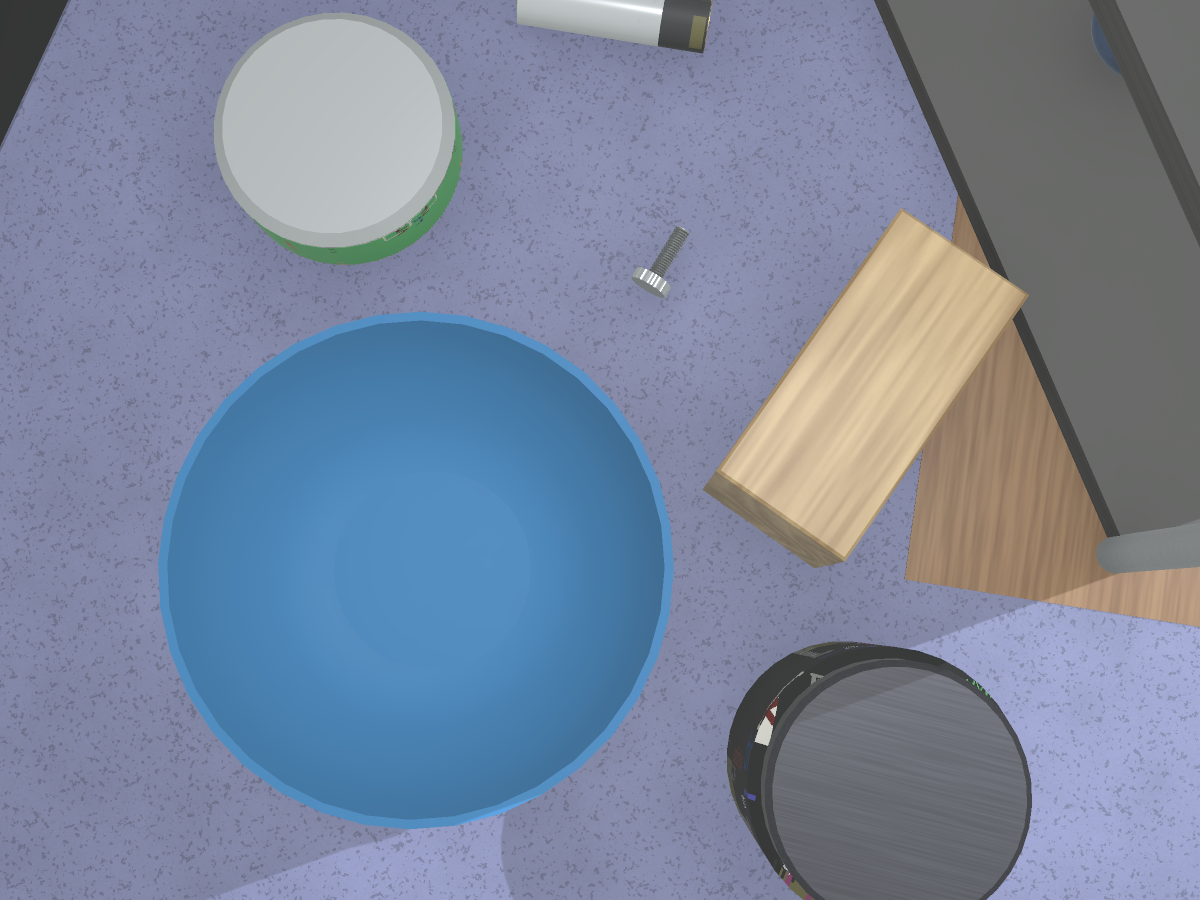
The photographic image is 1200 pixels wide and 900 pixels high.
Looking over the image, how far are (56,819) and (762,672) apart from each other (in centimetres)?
25.6

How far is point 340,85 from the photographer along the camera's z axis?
527mm

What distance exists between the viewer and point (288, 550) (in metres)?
0.54

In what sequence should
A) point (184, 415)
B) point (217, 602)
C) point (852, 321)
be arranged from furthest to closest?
point (184, 415) → point (217, 602) → point (852, 321)

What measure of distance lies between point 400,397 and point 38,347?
0.14 metres

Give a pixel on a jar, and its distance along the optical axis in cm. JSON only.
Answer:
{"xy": [879, 776], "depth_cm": 42.9}

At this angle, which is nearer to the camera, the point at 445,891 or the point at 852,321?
the point at 852,321

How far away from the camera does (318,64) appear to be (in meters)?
0.53

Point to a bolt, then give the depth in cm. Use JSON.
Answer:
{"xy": [661, 265], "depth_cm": 54.5}

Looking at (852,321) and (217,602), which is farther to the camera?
(217,602)

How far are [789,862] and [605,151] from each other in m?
0.27

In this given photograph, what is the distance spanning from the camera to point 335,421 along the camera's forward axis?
53.1cm

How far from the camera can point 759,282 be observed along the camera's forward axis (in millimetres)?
554

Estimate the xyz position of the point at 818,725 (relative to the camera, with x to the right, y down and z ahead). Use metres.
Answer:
(0.062, 0.079, 0.431)

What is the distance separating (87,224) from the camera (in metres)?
0.56

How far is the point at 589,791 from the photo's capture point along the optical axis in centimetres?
53.5

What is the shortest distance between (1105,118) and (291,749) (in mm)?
362

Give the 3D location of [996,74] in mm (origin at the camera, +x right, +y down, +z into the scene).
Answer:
(144, -136, 547)

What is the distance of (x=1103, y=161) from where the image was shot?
0.54 m
